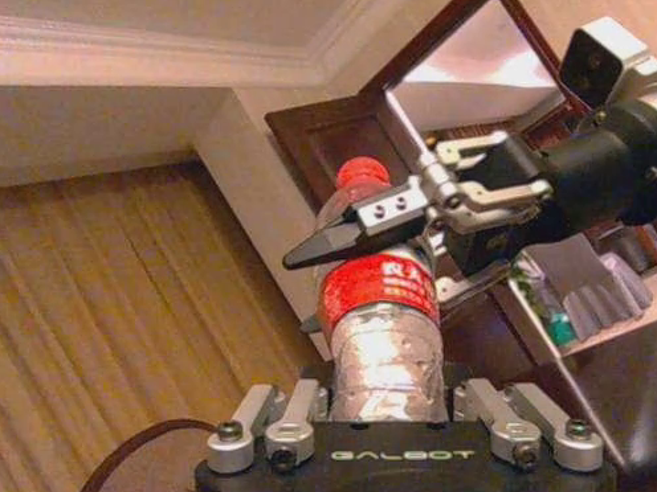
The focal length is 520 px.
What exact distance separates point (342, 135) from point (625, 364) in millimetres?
2048

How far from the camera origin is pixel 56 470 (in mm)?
1972

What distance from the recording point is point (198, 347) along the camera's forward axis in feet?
8.592

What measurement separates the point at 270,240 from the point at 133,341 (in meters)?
0.786

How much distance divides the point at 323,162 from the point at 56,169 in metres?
1.222

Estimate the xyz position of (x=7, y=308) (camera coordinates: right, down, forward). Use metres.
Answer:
(-1.296, 0.255, 2.171)

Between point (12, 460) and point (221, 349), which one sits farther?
point (221, 349)

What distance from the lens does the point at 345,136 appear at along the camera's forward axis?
101.23 inches

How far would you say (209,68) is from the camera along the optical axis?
2.433 metres

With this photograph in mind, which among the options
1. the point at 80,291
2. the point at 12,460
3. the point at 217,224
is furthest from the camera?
the point at 217,224

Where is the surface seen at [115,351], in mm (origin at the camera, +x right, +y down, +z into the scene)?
(-941, 468, 2359)

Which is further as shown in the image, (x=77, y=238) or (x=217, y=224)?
(x=217, y=224)

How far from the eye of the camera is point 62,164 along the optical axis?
2.424 m

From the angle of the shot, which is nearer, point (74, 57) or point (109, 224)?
point (74, 57)

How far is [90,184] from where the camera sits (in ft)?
8.945

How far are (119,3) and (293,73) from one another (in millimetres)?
1042

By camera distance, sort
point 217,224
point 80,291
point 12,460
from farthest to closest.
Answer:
point 217,224, point 80,291, point 12,460

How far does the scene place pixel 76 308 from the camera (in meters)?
2.345

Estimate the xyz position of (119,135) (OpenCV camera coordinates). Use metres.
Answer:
(-0.937, -0.499, 2.413)

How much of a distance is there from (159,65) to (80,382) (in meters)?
1.361

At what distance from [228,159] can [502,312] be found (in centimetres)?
153.6

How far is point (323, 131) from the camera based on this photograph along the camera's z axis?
8.195ft

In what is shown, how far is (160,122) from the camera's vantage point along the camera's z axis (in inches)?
97.67
